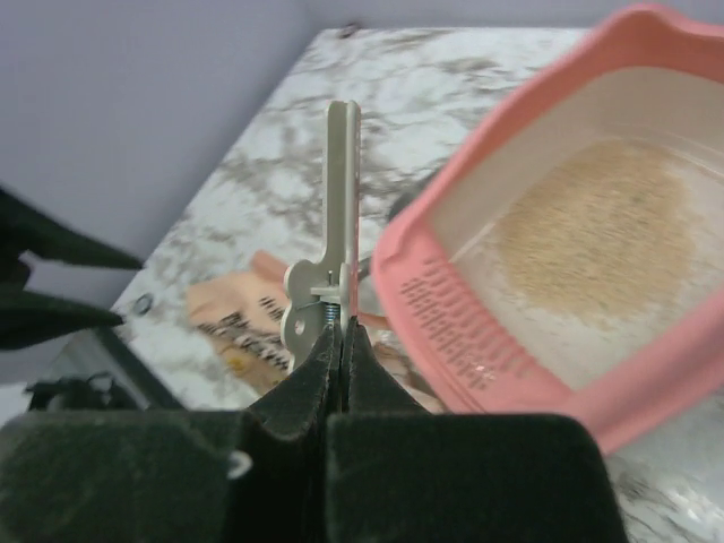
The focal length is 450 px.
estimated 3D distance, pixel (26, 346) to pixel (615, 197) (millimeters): 500
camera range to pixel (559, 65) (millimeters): 385
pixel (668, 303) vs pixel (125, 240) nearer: pixel (668, 303)
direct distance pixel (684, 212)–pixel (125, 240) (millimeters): 830
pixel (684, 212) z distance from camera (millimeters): 418
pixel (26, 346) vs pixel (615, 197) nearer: pixel (26, 346)
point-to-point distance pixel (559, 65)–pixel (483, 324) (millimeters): 236
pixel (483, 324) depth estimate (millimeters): 371
